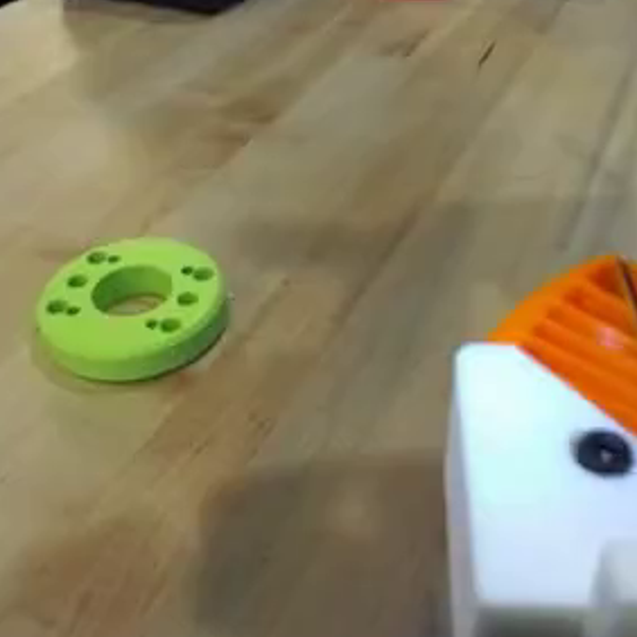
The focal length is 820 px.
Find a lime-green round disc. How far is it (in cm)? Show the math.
Pixel: (116, 344)
Endpoints: (40, 328), (224, 291)
Size in the image = √((224 − 40)² + (328 − 291)²) = 188 px
Actual size ≈ 8.4 cm
Distance from the camera = focal length × actual size / size in the image = 820 × 8.4 / 188 = 36.6 cm
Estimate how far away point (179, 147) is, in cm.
54.7
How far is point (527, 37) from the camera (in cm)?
71.8
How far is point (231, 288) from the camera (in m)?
0.438
